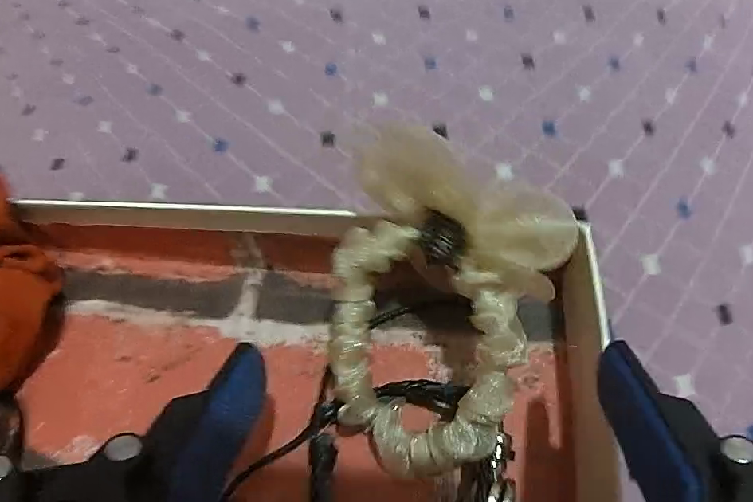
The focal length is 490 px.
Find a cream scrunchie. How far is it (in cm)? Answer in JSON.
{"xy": [522, 233], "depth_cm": 15.0}
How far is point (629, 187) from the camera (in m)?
0.20
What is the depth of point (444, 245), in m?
0.14
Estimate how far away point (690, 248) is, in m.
0.19
